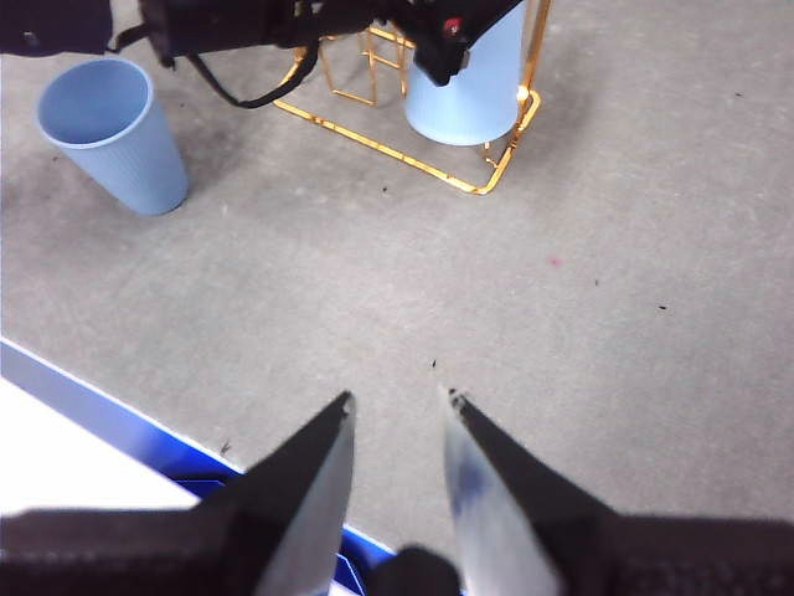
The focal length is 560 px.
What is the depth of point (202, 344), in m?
0.432
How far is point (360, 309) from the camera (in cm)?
44.4
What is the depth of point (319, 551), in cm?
9.5
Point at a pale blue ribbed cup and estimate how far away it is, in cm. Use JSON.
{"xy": [101, 112], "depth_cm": 44.3}
